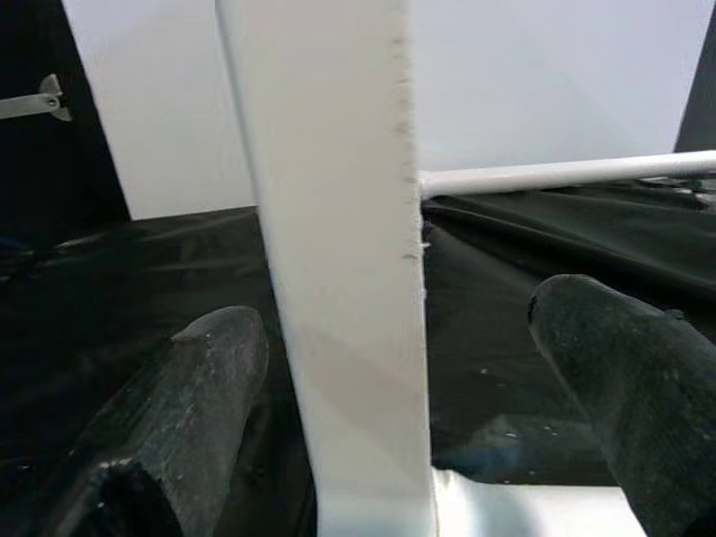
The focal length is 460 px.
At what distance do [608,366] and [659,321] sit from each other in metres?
0.011

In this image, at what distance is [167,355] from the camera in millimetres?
68

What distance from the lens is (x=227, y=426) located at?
81 mm

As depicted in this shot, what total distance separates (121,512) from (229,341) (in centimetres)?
2.7

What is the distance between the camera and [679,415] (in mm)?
61

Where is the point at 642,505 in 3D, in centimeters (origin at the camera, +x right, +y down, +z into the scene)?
(4.3, 3.6, 6.9)

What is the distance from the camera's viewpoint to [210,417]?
0.244 ft

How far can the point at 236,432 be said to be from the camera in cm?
9.0

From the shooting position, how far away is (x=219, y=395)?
0.247 feet

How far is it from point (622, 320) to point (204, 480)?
0.074 meters

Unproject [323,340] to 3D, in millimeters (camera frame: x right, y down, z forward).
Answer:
(-9, 17, 104)

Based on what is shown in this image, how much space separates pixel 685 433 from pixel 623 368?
0.043 ft

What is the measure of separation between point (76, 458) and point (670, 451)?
0.247 feet

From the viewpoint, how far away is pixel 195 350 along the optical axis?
0.069 meters

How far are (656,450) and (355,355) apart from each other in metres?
0.060

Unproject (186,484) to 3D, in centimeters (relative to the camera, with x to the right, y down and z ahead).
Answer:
(-2.6, 3.2, 6.7)

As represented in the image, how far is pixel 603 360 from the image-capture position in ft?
0.254

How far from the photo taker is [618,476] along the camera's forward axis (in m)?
0.076
